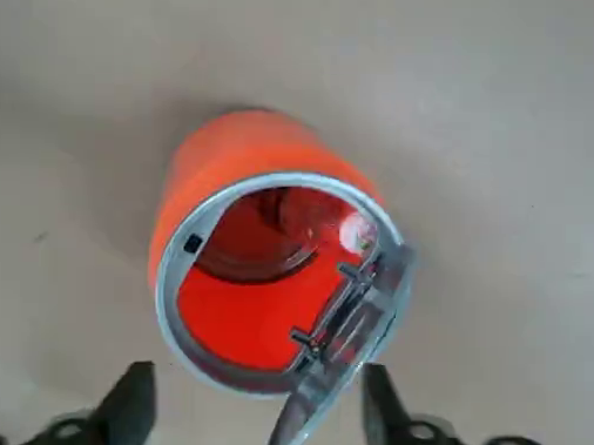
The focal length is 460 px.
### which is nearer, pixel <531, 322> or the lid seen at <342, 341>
lid seen at <342, 341>

